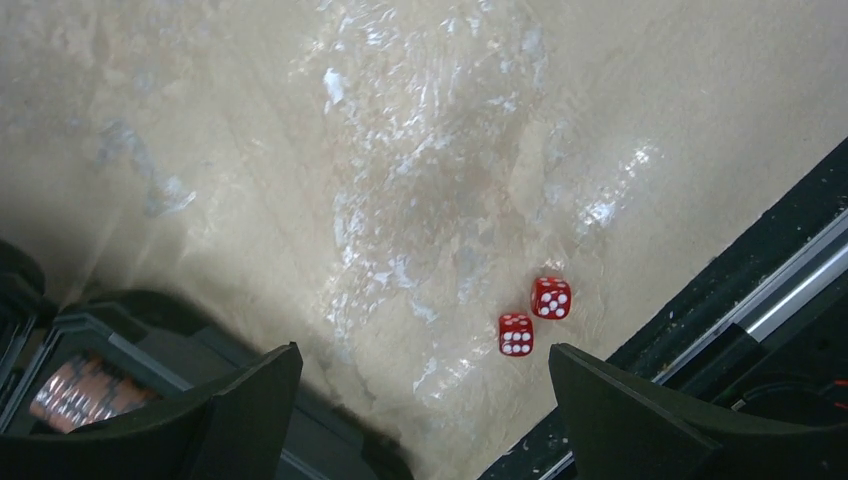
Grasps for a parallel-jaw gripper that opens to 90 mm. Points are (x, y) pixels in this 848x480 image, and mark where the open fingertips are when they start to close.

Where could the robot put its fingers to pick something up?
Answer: [[486, 329], [541, 332]]

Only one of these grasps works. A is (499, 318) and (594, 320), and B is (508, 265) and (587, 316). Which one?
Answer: B

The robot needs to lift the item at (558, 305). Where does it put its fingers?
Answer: [[511, 273], [579, 314]]

